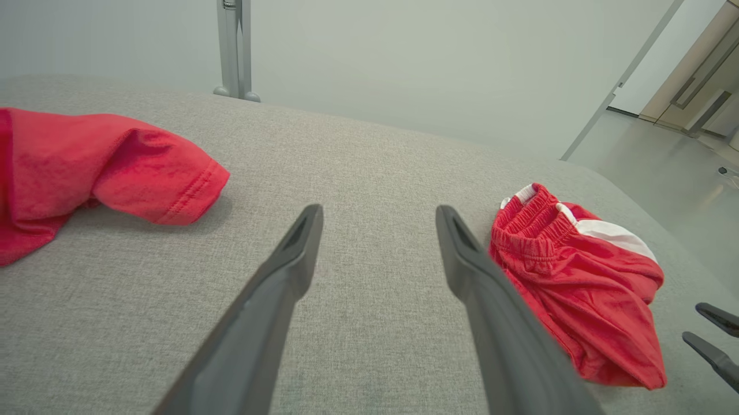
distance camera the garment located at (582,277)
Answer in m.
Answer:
Around 0.209 m
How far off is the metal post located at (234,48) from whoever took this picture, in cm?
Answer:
Around 59.8 cm
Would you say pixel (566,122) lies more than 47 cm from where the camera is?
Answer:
Yes
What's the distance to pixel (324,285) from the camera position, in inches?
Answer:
Around 7.9 in
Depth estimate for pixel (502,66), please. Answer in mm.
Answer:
Around 656 mm
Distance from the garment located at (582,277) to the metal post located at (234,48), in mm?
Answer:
Around 708 mm
